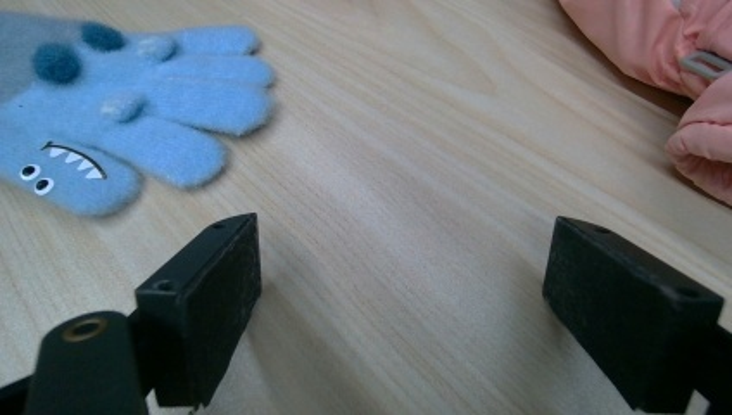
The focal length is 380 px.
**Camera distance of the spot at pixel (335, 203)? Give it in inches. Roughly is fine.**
5 inches, roughly.

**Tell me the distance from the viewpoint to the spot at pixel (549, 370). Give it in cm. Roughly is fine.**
It's roughly 9 centimetres from the lens.

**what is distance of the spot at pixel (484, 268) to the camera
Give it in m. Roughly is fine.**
It's 0.11 metres away.

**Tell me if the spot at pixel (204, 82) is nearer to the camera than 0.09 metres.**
No.

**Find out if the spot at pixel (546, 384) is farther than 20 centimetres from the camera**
No.

